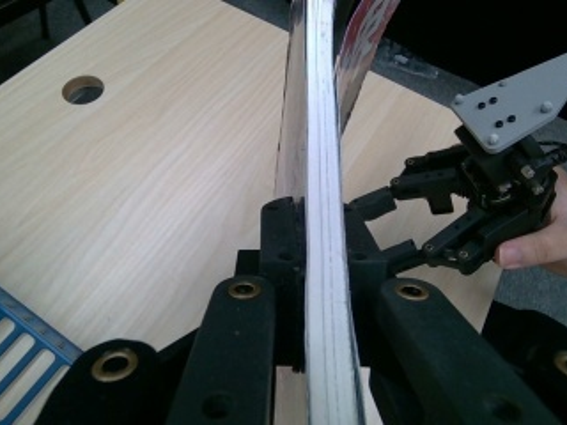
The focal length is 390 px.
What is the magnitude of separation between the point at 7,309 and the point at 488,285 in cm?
41.1

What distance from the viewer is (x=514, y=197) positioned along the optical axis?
259 millimetres

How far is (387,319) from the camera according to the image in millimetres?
70

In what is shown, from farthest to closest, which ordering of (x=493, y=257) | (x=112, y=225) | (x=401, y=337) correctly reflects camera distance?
1. (x=112, y=225)
2. (x=493, y=257)
3. (x=401, y=337)

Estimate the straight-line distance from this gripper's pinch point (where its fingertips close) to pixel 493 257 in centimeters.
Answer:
20.3

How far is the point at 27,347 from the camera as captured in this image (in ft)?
1.052

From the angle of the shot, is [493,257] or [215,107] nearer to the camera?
[493,257]

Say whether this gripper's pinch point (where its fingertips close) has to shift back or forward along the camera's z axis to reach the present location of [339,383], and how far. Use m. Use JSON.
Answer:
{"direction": "back", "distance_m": 0.054}

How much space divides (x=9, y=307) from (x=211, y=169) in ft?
0.744

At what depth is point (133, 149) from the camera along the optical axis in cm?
42.8

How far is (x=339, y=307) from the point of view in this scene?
0.220 feet

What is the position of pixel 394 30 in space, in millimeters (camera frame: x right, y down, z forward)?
(389, -640, 1358)

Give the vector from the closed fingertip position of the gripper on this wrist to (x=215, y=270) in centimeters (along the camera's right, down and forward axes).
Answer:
(-7.3, 4.8, 25.6)

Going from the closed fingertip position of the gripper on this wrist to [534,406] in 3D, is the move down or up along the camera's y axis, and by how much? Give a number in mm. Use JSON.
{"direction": "down", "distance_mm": 16}

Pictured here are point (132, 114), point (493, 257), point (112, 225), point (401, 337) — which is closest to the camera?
point (401, 337)

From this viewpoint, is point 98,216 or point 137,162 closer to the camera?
point 98,216

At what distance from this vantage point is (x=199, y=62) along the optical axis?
0.503 m

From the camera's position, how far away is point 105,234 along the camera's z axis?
37.6cm

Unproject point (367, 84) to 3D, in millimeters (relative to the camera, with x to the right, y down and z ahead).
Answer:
(110, -168, 506)

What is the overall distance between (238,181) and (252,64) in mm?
186

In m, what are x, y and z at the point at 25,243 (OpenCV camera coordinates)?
(-0.250, 0.030, 0.364)

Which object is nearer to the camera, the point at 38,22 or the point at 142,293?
the point at 142,293

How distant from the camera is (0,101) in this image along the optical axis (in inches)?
17.54

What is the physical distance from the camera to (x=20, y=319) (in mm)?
250

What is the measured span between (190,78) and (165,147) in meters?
0.112

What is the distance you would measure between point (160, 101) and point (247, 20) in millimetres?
194

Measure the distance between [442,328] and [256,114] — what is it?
432mm
